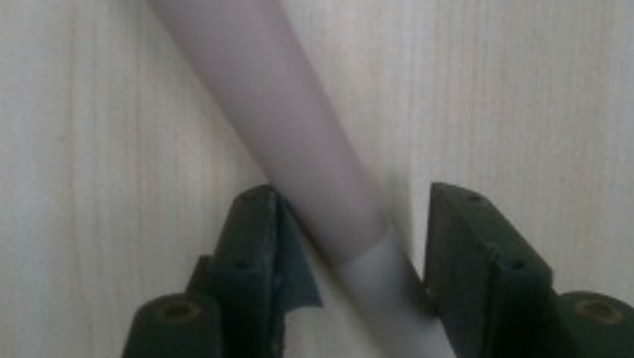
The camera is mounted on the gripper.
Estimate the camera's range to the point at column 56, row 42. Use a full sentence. Looking through the camera, the point at column 56, row 42 is about 10.3 cm away.
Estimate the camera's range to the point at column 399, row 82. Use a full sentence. Looking through the camera, the point at column 399, row 82 is about 11.8 cm away.
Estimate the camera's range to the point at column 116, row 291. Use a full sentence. Looking through the camera, the point at column 116, row 291 is about 11.3 cm away.
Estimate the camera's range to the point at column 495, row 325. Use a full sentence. Looking through the camera, the point at column 495, row 325 is about 7.1 cm away.
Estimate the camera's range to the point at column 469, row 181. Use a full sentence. Looking through the camera, the point at column 469, row 181 is about 12.6 cm away.
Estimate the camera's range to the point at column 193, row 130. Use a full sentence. Looking through the camera, the point at column 193, row 130 is about 11.2 cm away.
